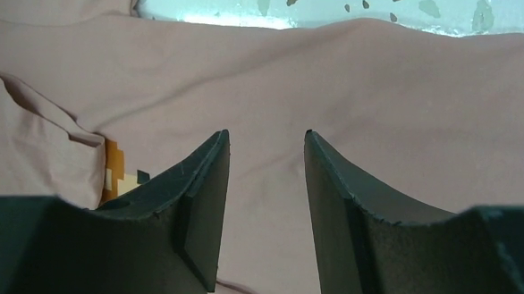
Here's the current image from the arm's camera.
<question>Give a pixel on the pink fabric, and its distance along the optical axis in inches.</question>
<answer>(378, 83), 9.1 in</answer>
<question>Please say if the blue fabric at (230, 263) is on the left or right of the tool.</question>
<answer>not visible</answer>
